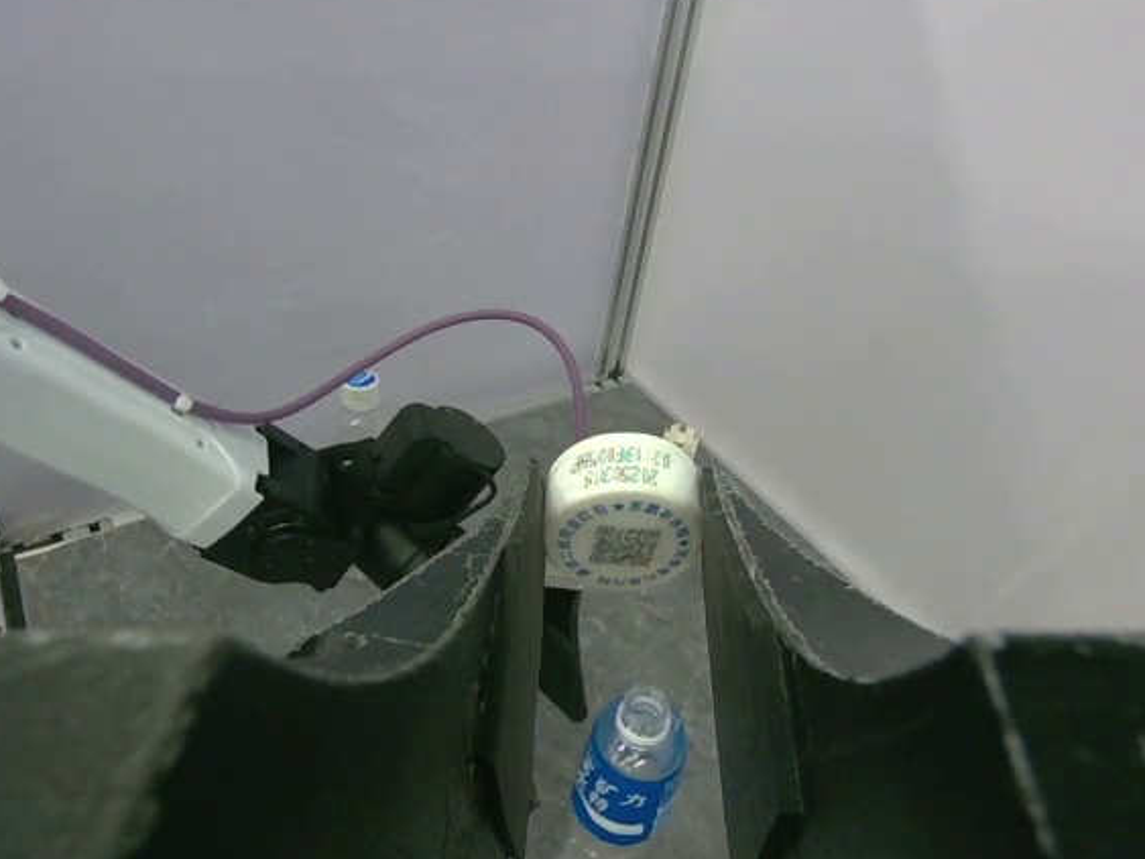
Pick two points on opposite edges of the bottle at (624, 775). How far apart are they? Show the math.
True size ~ 5.8 cm
Edges: (583, 762), (675, 793)
Apparent size = sqrt((675 - 583)**2 + (793 - 762)**2) = 97 px
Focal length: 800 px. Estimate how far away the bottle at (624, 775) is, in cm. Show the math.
Depth = focal length * true size / apparent size = 800 * 5.8 / 97 = 47.8 cm
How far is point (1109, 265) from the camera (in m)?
0.62
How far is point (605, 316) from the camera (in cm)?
111.3
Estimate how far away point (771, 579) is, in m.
0.09
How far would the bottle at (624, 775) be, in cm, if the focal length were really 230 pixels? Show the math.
Depth = focal length * true size / apparent size = 230 * 5.8 / 97 = 13.8 cm
